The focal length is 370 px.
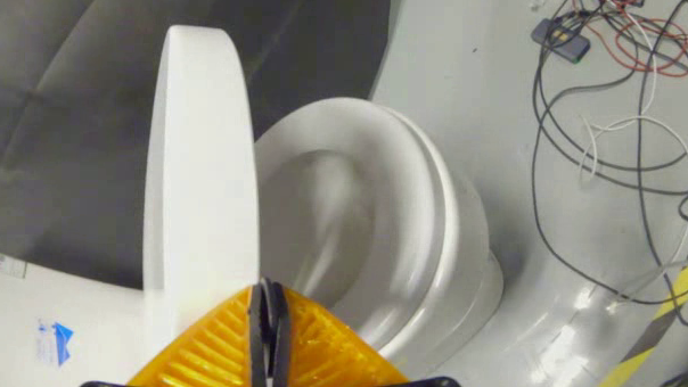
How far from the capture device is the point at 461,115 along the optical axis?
0.699 m

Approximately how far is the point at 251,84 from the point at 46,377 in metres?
0.660

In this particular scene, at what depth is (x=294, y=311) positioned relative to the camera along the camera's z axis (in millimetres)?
124

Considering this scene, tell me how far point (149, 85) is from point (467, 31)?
704 millimetres

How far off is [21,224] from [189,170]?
644mm

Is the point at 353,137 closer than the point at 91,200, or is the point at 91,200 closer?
the point at 353,137

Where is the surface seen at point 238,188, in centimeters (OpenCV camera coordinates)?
(-4.0, -0.2, 13.9)

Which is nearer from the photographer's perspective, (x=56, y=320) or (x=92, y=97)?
(x=56, y=320)

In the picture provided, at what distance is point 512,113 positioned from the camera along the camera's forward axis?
0.639 metres

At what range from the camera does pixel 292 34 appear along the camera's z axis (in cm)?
69.7

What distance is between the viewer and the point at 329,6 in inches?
28.81

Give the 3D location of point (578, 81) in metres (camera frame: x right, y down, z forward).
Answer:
(0.452, -0.214, 0.570)

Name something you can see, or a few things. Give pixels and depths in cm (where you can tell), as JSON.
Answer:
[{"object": "white toilet lid", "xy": [198, 180], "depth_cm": 13.4}, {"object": "tank", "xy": [34, 344], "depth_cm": 28.0}, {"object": "grey floor", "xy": [467, 44], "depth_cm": 75.1}, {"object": "yellow-and-black tape strip", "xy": [684, 282]}]

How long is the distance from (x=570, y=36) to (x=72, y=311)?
0.963m

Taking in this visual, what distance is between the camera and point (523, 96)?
2.086 feet

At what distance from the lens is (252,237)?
5.45 inches

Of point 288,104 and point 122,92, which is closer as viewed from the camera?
point 122,92

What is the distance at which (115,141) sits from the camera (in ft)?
1.839
